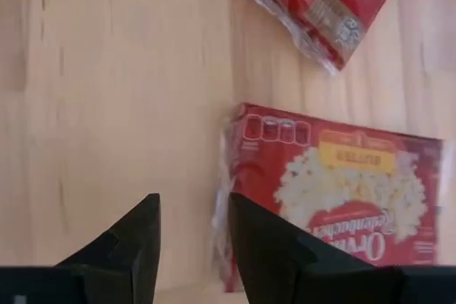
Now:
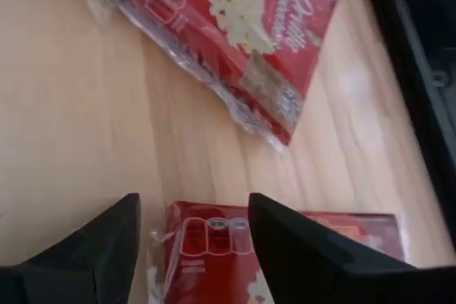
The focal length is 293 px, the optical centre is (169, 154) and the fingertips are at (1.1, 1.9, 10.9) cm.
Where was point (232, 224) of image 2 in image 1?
[281, 122]
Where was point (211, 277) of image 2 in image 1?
[262, 154]
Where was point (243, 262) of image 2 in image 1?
[286, 148]
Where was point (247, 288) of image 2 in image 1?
[286, 165]
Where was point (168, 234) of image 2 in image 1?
[235, 122]
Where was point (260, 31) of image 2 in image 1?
out of view
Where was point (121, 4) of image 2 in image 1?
out of view
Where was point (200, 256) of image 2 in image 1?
[255, 140]
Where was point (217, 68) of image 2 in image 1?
[287, 2]
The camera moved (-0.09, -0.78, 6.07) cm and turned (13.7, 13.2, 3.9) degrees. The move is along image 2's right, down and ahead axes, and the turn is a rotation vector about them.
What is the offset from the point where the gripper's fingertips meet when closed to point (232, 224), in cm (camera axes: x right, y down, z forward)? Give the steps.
In image 1: (281, 122)
Lens distortion: small
Corrected for the turn = (281, 122) rotated by (-13.7, -13.2, -3.9) degrees = (209, 188)
Parallax in y = 188 - 224 = -36 px
Pixels from centre = 188 - 154 = 34 px
Depth = (focal length * move down - pixels from centre * move ahead) / parallax = (293 * (-0.78) - 34 * 6.07) / (-36) = (-228.54 - 206.38) / (-36) = -434.92 / (-36) = 12.1 cm
Right of the camera = (x - centre x) * depth / focal length = (232 - 169) * 12.1 / 293 = 2.6 cm
Down from the camera = (y - centre y) * depth / focal length = (224 - 154) * 12.1 / 293 = 2.9 cm
From the fingertips = (right, down, depth) - fingertips = (2.6, 2.9, 12.1) - (1.1, 1.9, 10.9) = (1.5, 1.0, 1.2) cm
If I closed now, would that point be between the fingertips? maybe
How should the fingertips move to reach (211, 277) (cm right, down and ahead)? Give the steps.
In image 1: (262, 154)
Lens distortion: small
Corrected for the turn = (262, 154) rotated by (-13.7, -13.2, -3.9) degrees = (195, 220)
Parallax in y = 220 - 277 = -57 px
Pixels from centre = 220 - 154 = 66 px
Depth = (focal length * move down - pixels from centre * move ahead) / parallax = (293 * (-0.78) - 66 * 6.07) / (-57) = (-228.54 - 400.62) / (-57) = -629.16 / (-57) = 11.0 cm
Right of the camera = (x - centre x) * depth / focal length = (211 - 169) * 11.0 / 293 = 1.6 cm
Down from the camera = (y - centre y) * depth / focal length = (277 - 154) * 11.0 / 293 = 4.6 cm
From the fingertips = (right, down, depth) - fingertips = (1.6, 4.6, 11.0) - (1.1, 1.9, 10.9) = (0.5, 2.7, 0.1) cm
If I closed now, would that point be between the fingertips? no
